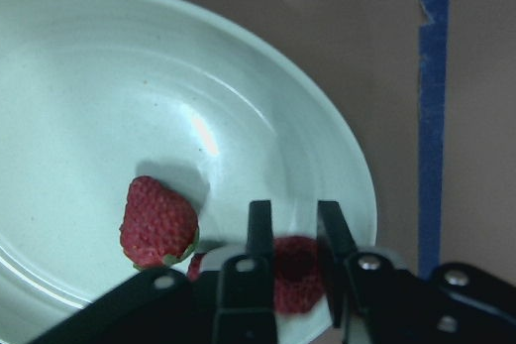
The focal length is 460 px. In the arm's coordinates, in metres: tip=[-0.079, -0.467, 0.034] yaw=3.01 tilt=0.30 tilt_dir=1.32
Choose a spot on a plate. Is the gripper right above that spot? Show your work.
Plate: at (56, 98)
Where the gripper would land: (295, 229)
Error right in the image ≈ -0.090 m
Error up in the image ≈ 0.034 m
Image right, in the arm's axes = (cos(yaw), sin(yaw)) = (cos(3.01), sin(3.01)) = (-0.991, 0.131)
Image up, in the arm's axes = (-sin(yaw), cos(yaw)) = (-0.131, -0.991)
Move = error right · image right + error up · image up = -0.090 · (-0.991, 0.131) + 0.034 · (-0.131, -0.991) = (0.085, -0.045) m
Goal = tip + move = (-0.079, -0.467) + (0.085, -0.045) = (0.006, -0.512) m
Distance to move = √(0.085² + (-0.045)²) = 0.096 m
Lined up (within 0.02 m)? 0.096 ≥ 0.02, so no
